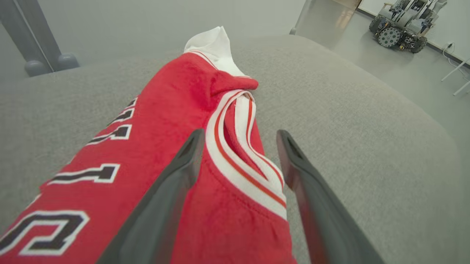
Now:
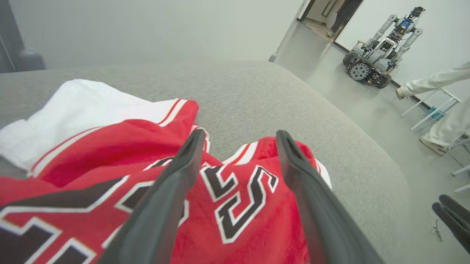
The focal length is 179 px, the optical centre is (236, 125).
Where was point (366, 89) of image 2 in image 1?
[399, 55]
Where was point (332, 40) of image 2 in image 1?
[355, 7]
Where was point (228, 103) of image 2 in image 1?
[257, 77]
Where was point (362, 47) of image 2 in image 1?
[391, 10]
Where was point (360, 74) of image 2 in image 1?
[390, 39]
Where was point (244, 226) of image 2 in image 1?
hidden
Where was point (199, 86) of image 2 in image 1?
hidden
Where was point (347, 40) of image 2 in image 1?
[372, 5]
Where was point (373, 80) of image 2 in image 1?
[406, 45]
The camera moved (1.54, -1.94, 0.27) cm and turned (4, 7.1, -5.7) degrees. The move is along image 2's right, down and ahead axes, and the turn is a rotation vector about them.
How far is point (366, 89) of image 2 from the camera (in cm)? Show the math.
Same point in image 1: (399, 55)
Lens distortion: too large to triangulate
Depth ≈ 236.0 cm
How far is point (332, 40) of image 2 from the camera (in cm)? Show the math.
Same point in image 1: (355, 7)
Lens distortion: small
With the camera's turn undone = (355, 7) rotated by (-4, -7.1, 5.7) degrees = (331, 41)
Parallax in x = 331 − 332 = -1 px, too small to triangulate
Depth ≈ 358.8 cm
